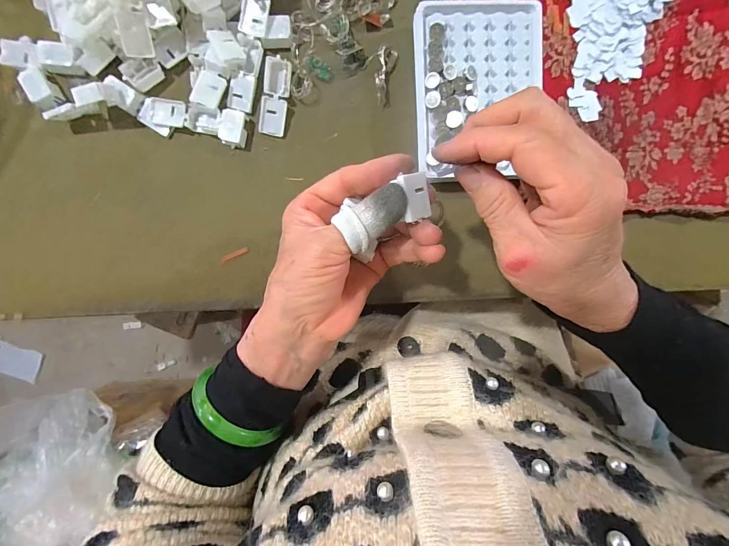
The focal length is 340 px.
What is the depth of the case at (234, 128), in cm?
26.7
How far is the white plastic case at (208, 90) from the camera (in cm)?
26.1
